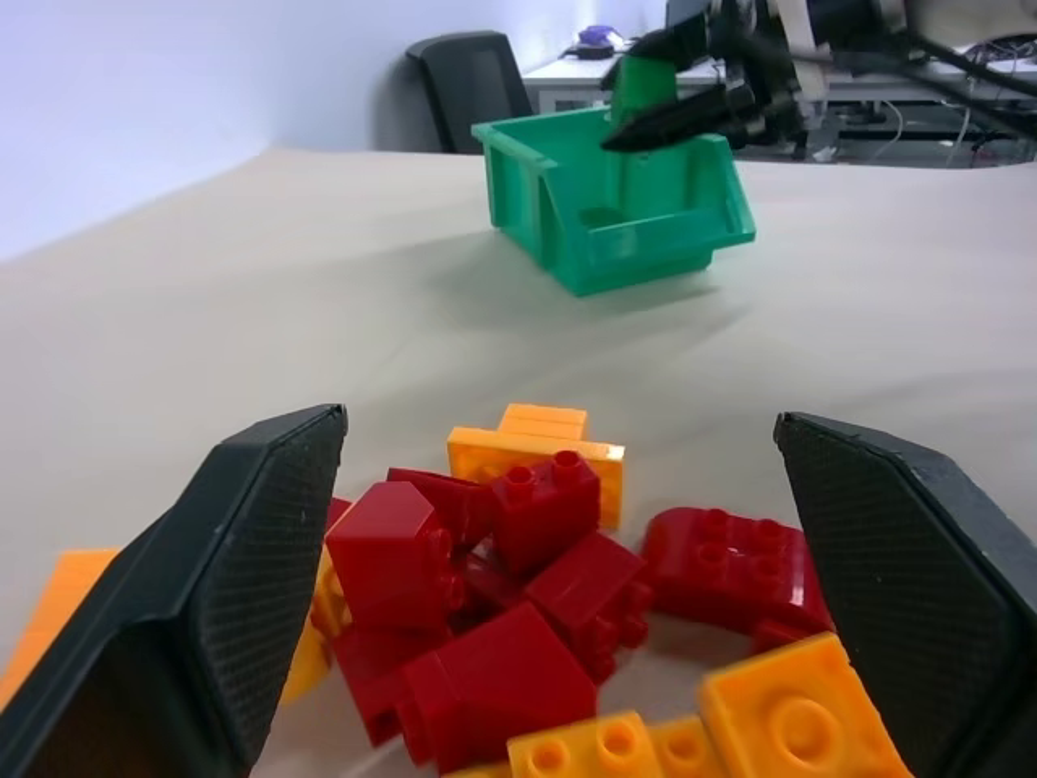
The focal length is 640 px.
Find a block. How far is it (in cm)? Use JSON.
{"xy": [592, 595], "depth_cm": 17.1}
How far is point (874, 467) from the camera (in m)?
0.076
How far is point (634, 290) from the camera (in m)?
0.398
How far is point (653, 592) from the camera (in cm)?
18.8
